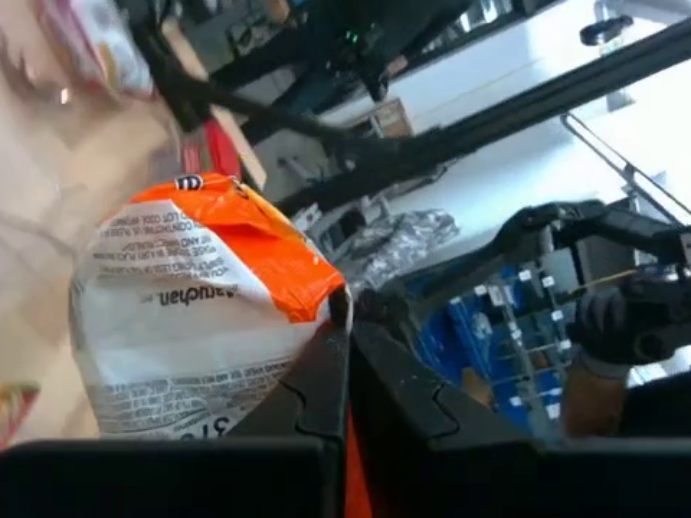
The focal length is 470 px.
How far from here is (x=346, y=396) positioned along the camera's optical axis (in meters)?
0.071

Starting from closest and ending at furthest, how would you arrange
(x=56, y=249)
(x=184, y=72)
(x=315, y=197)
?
(x=56, y=249), (x=184, y=72), (x=315, y=197)

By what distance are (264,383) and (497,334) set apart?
4772 millimetres

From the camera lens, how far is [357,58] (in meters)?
1.804

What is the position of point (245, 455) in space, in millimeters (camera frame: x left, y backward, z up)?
(7, -34, -15)

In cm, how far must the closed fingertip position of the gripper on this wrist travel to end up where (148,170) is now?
46.0

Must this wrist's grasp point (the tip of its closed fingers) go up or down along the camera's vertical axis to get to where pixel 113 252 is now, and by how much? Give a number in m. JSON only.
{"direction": "up", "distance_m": 0.022}

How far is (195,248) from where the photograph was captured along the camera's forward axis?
0.109 metres

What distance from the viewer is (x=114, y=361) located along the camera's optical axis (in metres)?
0.104

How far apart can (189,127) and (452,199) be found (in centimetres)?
376.4

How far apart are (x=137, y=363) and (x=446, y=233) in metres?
2.206

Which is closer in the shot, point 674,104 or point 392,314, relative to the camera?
point 392,314

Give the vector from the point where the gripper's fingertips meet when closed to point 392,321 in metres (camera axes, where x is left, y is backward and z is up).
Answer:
(-0.072, -0.654, -0.081)

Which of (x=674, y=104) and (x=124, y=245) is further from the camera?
(x=674, y=104)

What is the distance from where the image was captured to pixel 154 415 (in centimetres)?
10.1

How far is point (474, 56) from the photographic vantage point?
165.68 inches

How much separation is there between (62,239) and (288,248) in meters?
0.312

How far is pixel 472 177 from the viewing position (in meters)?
4.227

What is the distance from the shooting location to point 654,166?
3370 mm

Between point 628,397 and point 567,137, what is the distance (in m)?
3.938

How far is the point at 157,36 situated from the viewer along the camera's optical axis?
1.839 ft

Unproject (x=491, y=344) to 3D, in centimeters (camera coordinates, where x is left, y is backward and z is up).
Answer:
(-139.3, -458.9, -82.6)

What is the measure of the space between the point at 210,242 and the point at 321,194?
1.769ft

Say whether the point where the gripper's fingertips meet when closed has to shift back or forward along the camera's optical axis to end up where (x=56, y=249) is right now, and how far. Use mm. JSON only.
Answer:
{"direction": "forward", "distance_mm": 230}

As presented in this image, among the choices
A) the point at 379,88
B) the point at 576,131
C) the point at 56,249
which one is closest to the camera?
the point at 56,249

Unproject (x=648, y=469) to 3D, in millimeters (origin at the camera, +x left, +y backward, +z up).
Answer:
(-23, -37, -16)

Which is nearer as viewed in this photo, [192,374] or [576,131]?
[192,374]
